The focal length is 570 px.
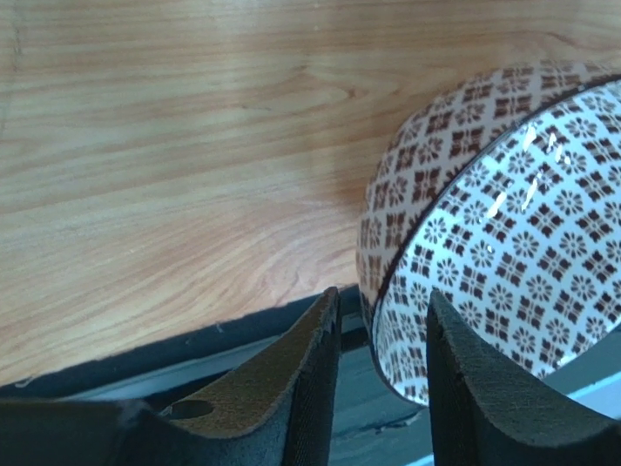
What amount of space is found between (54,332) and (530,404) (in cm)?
15.3

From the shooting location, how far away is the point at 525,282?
7.17 inches

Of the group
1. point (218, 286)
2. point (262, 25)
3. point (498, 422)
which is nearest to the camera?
point (498, 422)

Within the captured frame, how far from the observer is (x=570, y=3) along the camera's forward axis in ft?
0.563

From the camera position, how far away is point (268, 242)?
191mm

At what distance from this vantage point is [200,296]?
0.195 m

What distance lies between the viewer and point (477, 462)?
61mm

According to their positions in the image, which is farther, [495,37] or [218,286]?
[218,286]

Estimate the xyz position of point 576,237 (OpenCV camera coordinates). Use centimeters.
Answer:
(8.9, 0.2, 17.9)

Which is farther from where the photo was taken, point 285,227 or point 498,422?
point 285,227

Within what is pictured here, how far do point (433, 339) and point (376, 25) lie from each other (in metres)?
0.090

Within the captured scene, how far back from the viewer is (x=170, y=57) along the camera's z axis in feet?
0.471

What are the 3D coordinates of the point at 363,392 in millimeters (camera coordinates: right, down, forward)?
(25, 75, 265)

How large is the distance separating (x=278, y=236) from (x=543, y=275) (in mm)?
90

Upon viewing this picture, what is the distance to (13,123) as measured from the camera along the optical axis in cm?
14.2

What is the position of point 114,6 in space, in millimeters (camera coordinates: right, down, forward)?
(-43, -51, 133)

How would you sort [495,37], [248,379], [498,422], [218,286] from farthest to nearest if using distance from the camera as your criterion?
1. [218,286]
2. [495,37]
3. [248,379]
4. [498,422]

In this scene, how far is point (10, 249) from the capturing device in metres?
0.162

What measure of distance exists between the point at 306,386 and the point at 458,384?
0.077 ft

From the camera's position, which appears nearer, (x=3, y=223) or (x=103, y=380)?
(x=3, y=223)

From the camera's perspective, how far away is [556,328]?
0.605ft

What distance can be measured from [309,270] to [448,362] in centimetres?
11.2

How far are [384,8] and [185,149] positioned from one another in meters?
0.067
